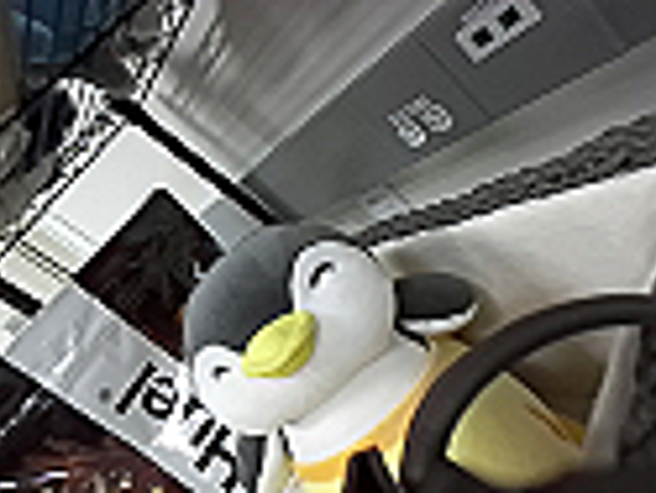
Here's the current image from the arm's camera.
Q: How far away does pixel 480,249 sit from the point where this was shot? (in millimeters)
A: I'd say 257 millimeters.
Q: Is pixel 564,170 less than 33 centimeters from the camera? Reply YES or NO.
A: YES.
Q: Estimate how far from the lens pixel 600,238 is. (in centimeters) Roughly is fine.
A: Approximately 22 centimeters.
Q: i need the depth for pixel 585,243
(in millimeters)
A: Maybe 222 millimeters.
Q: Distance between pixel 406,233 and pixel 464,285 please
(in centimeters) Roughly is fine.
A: Just about 5 centimeters.
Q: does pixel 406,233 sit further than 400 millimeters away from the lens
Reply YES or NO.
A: NO.
